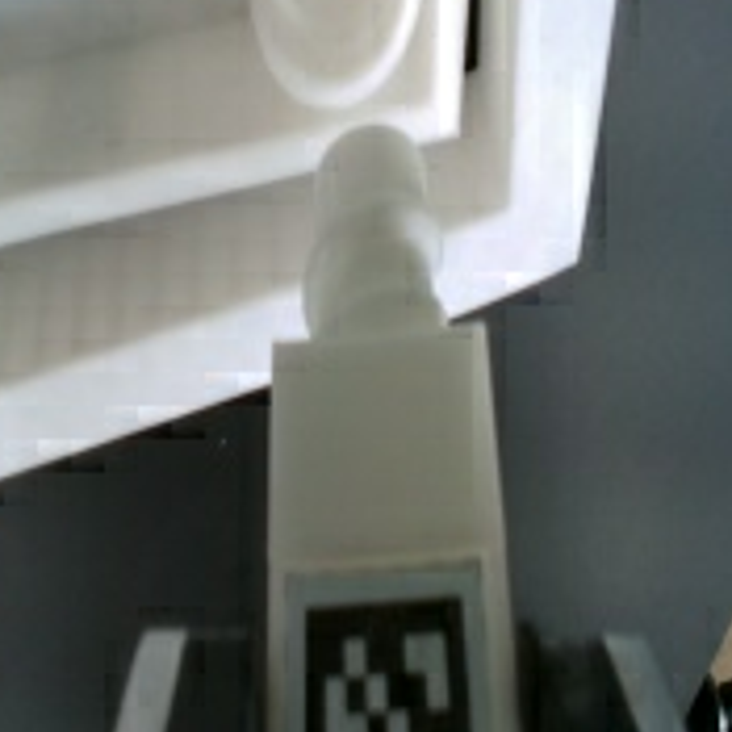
<question>does the spot at column 562, row 533 sit further than 20 cm away from the lens
Write 1 for yes and 0 for no.</question>
<answer>1</answer>
<question>the depth at the spot at column 407, row 629?</question>
<answer>The range from the camera to the spot at column 407, row 629 is 7.2 cm.</answer>
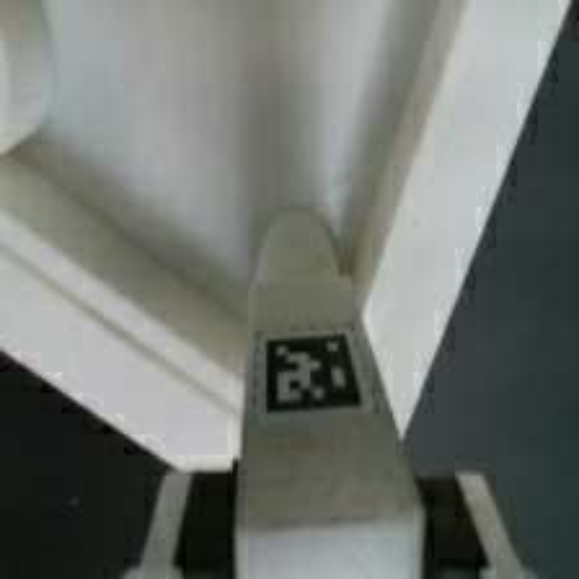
<question>does the spot at column 453, row 32 sit further than 5 cm away from the lens
Write 1 for yes and 0 for no.</question>
<answer>1</answer>
<question>the depth at the spot at column 533, row 151?</question>
<answer>The range from the camera to the spot at column 533, row 151 is 16.0 cm.</answer>
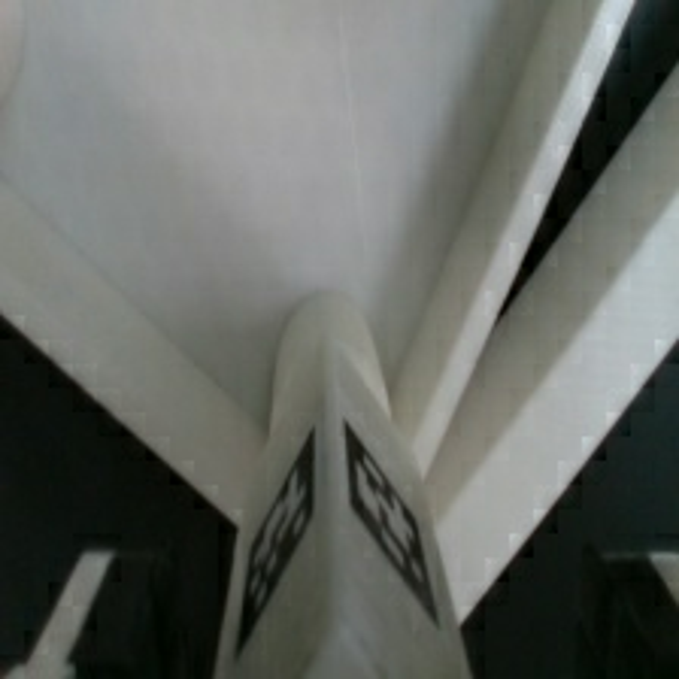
<question>does the spot at column 368, row 304 sit further than 10 cm away from the lens
Write 1 for yes and 0 for no.</question>
<answer>1</answer>
<question>the depth at the spot at column 513, row 459?</question>
<answer>The range from the camera to the spot at column 513, row 459 is 13.7 cm.</answer>
